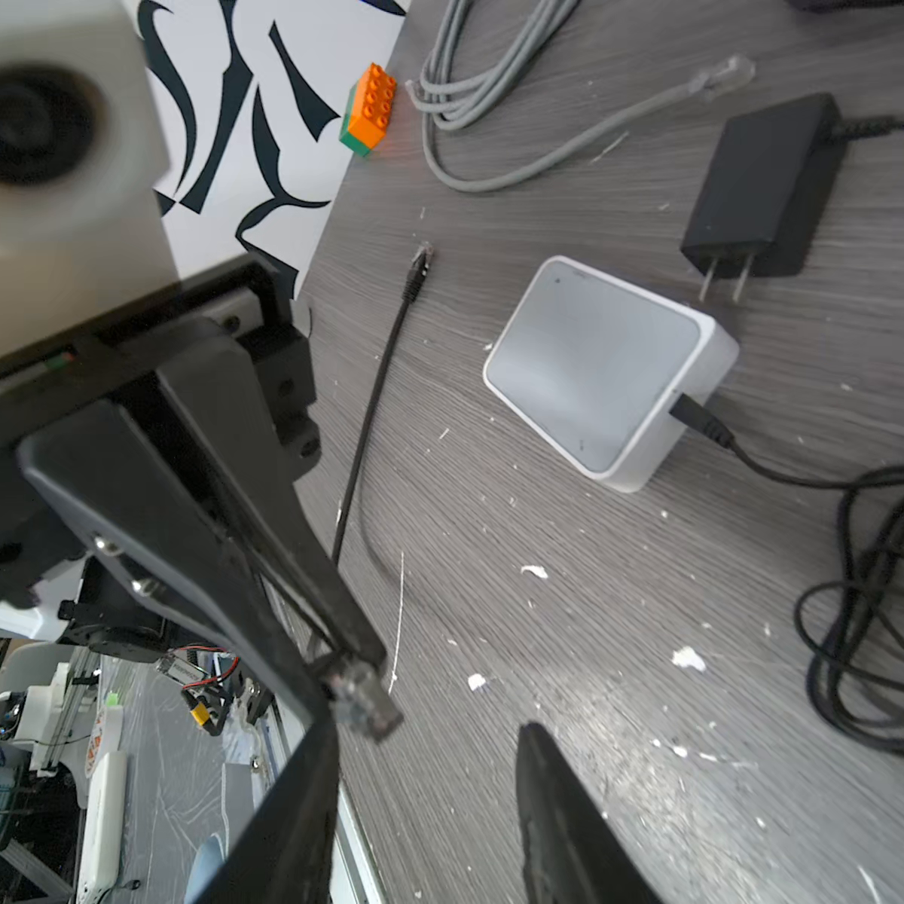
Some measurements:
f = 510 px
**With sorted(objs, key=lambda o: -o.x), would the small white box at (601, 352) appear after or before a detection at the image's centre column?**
before

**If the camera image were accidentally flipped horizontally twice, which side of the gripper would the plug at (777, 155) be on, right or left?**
right

